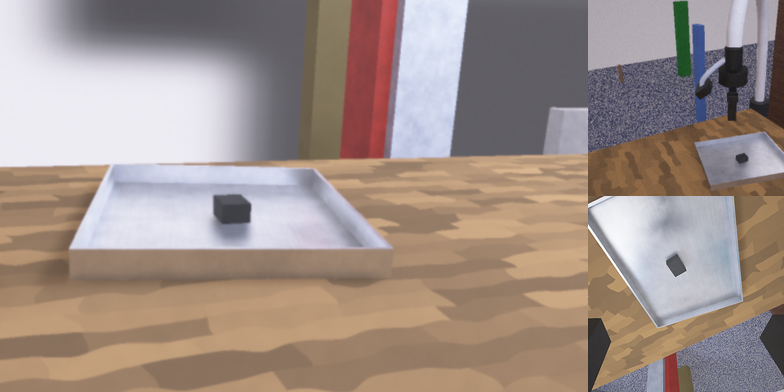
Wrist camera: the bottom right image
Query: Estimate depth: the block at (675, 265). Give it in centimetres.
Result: 24.2 centimetres
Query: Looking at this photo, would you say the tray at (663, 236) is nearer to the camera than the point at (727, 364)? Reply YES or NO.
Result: YES
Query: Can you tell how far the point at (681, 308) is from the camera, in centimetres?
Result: 32.4 centimetres
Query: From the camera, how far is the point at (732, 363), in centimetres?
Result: 239.7 centimetres
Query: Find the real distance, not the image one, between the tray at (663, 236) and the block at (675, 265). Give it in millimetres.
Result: 52 millimetres
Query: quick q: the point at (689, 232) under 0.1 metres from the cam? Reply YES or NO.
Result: NO
